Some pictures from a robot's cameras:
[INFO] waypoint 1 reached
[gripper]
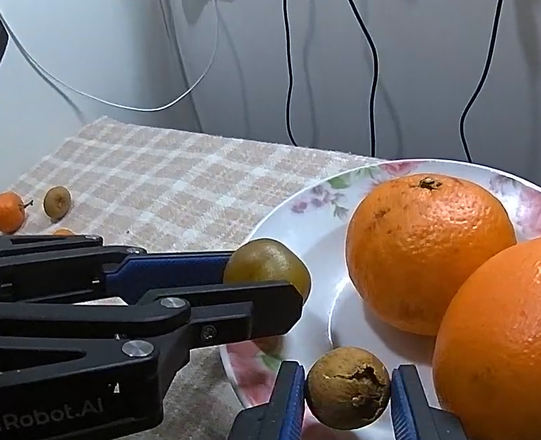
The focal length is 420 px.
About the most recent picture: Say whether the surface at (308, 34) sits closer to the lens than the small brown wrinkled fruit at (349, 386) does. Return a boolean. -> False
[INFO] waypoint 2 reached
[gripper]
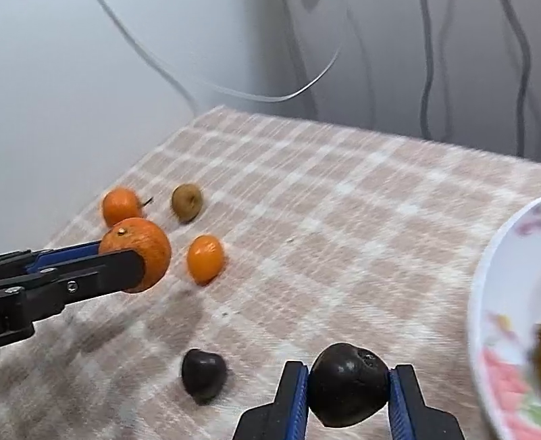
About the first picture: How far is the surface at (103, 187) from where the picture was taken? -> 34.8 centimeters.
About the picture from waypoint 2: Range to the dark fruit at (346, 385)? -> 10.5 centimeters.
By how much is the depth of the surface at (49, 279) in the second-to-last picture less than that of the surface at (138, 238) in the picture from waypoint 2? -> 6.3 centimeters.
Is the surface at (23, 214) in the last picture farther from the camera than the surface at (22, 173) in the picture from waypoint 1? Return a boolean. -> False
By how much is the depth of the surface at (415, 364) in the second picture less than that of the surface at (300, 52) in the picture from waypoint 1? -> 31.6 centimeters.
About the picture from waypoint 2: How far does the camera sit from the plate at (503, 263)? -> 15.1 centimeters.
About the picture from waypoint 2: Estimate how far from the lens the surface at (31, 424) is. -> 20.6 centimeters.
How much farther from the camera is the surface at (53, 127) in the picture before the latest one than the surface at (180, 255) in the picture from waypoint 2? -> 18.1 centimeters.
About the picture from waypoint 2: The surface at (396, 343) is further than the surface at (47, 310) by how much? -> 2.4 centimeters.
